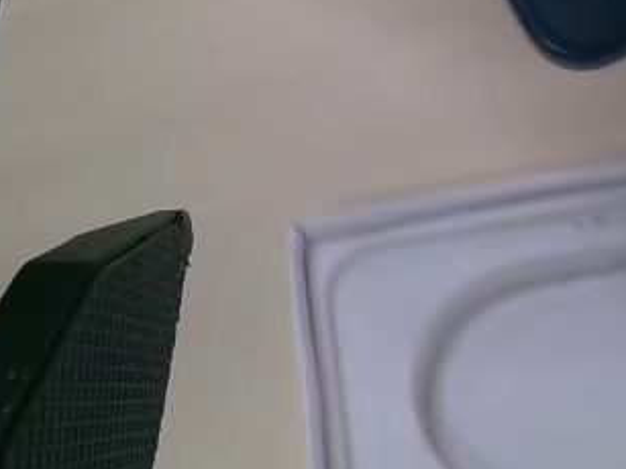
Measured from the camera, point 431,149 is 8 inches away.
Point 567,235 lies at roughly 7 inches from the camera.
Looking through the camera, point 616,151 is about 7 inches away.
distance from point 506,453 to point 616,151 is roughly 3 inches
